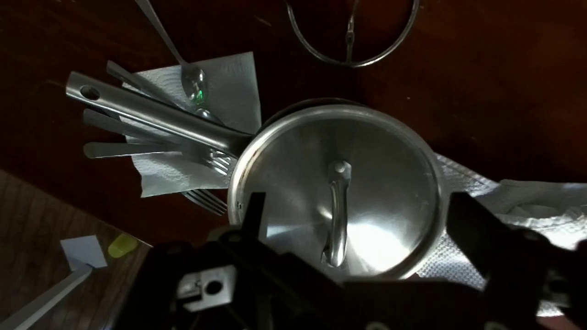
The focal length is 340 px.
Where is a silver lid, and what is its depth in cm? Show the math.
Pixel: (362, 183)
Edges: (252, 141), (439, 237)
Span in the image = sqrt((439 - 252)^2 + (237 - 141)^2) = 210 px
Actual span ≈ 17.9 cm
Depth = focal length * actual span / span in the image = 340 * 17.9 / 210 = 29.0 cm
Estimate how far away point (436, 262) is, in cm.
36.2
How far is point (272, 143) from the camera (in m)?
0.28
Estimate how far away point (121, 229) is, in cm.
42.6
